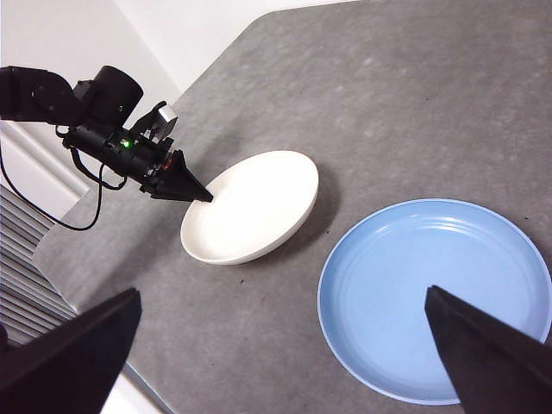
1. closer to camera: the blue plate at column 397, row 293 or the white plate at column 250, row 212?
the blue plate
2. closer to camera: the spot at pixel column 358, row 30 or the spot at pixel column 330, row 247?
the spot at pixel column 330, row 247
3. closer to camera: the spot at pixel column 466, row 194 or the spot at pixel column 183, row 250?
the spot at pixel column 466, row 194
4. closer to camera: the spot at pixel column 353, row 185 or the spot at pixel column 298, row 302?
the spot at pixel column 298, row 302
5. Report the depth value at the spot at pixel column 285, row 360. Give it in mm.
~391 mm
